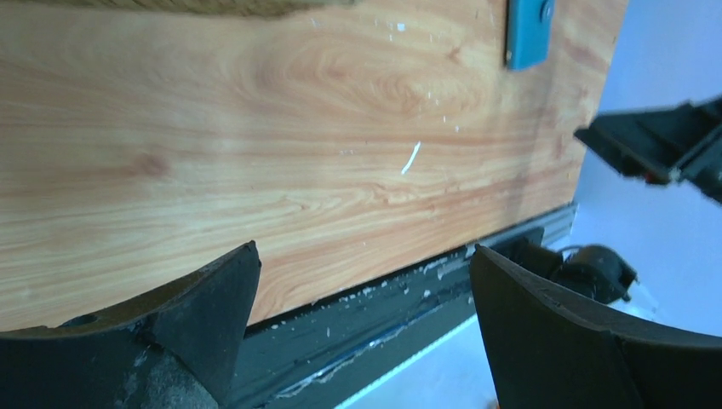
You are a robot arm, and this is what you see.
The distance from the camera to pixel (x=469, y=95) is 36.2 cm.
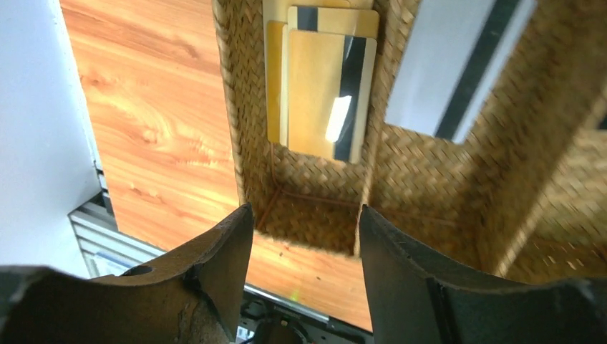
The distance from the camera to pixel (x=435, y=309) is 6.1 cm.
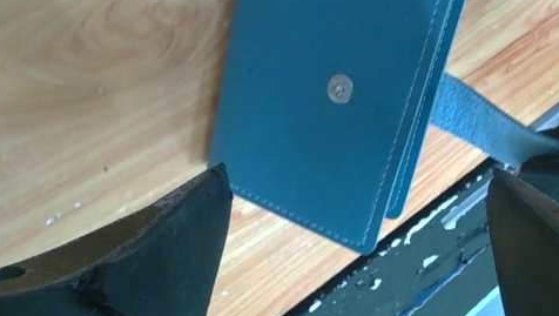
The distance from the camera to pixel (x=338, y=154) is 16.7 cm.
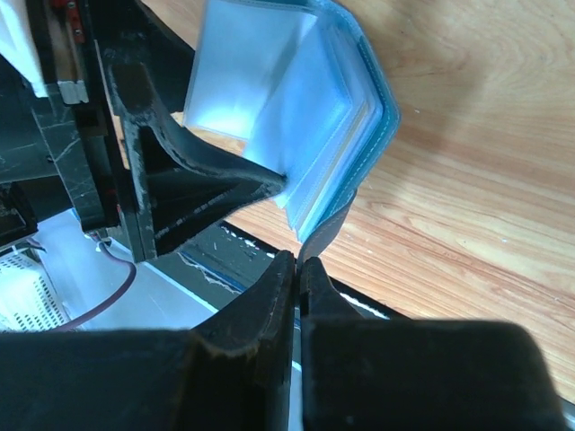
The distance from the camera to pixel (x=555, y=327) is 19.2 cm.
